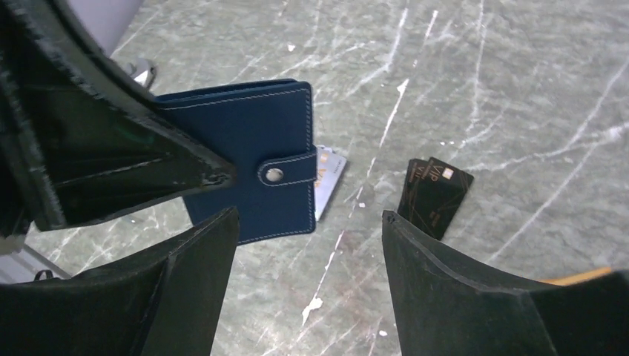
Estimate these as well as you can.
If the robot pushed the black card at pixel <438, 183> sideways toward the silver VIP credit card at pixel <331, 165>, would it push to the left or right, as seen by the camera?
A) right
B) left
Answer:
B) left
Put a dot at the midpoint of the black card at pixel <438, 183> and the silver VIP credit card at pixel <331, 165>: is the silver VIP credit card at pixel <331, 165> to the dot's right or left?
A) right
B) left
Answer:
B) left
